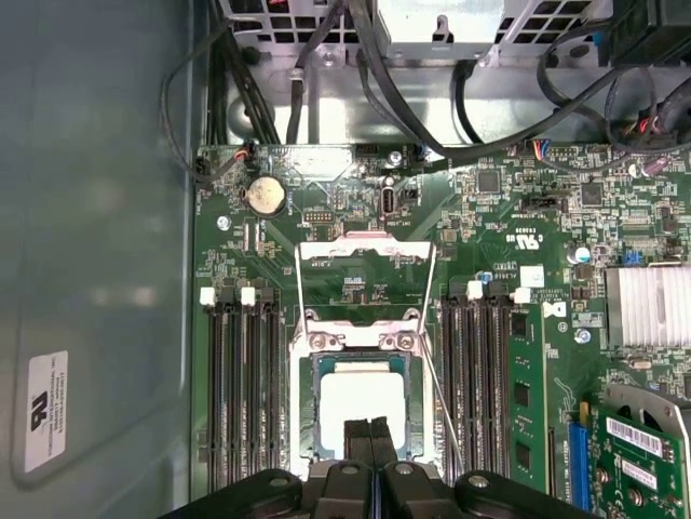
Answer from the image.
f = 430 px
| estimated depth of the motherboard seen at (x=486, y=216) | 0.237 meters |
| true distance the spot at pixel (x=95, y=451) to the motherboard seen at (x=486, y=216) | 0.208 meters |
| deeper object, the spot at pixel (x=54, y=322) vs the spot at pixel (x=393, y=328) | the spot at pixel (x=393, y=328) |
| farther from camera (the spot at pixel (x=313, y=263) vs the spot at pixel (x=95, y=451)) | the spot at pixel (x=313, y=263) |
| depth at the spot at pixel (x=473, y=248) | 0.236 meters |
